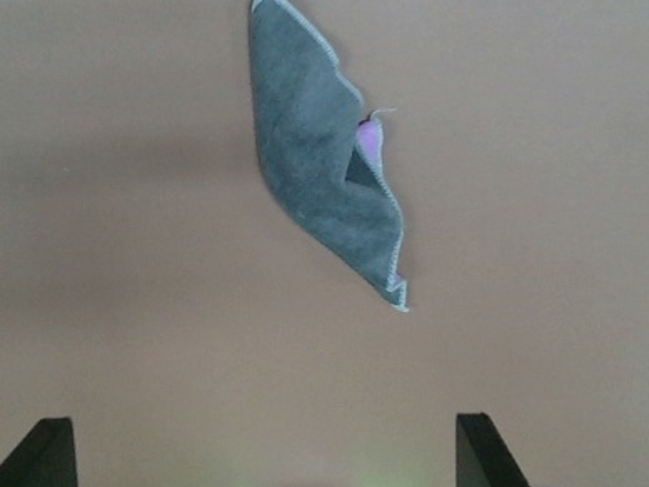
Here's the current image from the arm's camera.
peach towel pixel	can't see any peach towel
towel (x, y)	324,147
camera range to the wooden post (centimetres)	not in the image
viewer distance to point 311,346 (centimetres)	63
